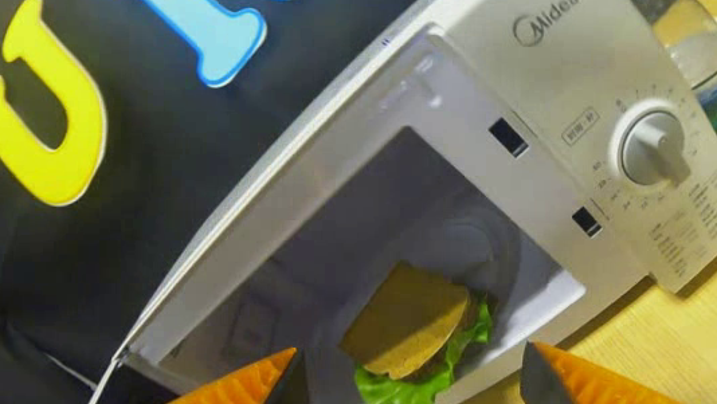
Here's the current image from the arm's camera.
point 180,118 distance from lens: 0.543 m
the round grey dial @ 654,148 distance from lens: 0.158 m
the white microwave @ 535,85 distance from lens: 0.152 m
